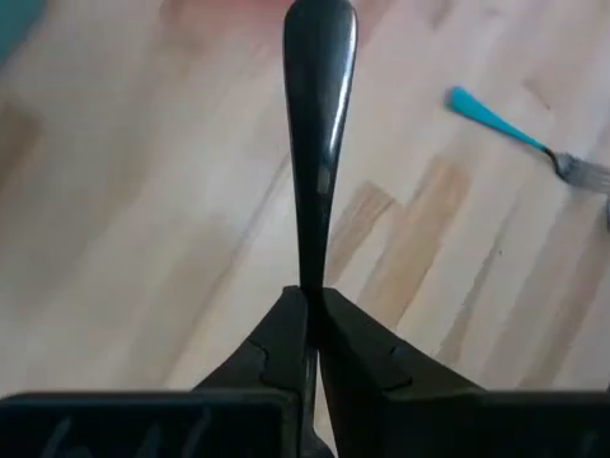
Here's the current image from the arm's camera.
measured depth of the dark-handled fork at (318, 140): 96 mm
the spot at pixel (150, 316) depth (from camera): 261 mm
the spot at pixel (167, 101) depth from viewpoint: 257 mm
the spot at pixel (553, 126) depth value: 362 mm
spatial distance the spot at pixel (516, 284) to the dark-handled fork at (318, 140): 324 mm
